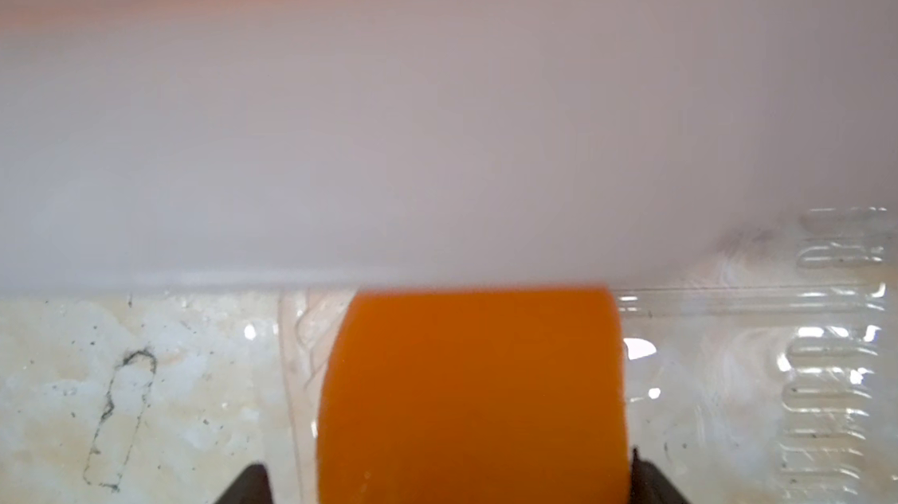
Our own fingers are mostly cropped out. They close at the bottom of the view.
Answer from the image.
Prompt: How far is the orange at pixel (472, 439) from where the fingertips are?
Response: about 1.6 cm

